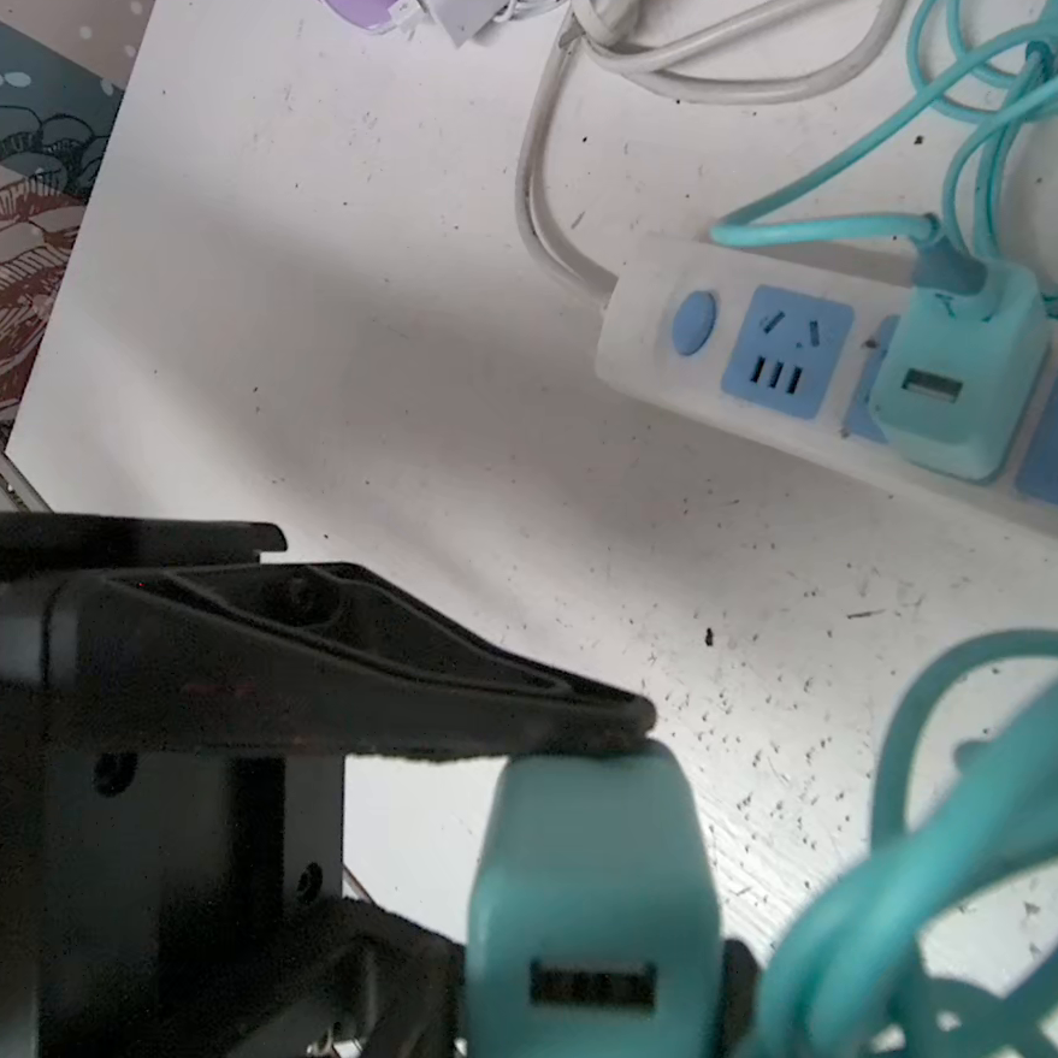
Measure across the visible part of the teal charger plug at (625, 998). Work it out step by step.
Physical size ~ 2.5 cm
Endpoints: (465, 995), (719, 1001)
Size in pixels = sqrt((719 - 465)**2 + (1001 - 995)**2) = 254 px
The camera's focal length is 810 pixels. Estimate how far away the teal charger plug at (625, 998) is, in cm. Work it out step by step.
Distance from the camera = focal length * physical size / size in pixels = 810 * 2.5 / 254 = 8.0 cm
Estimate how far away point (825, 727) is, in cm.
25.8
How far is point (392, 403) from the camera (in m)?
0.385
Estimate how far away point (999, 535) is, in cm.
23.8
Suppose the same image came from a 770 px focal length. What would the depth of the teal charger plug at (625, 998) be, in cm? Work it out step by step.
Distance from the camera = focal length * physical size / size in pixels = 770 * 2.5 / 254 = 7.6 cm
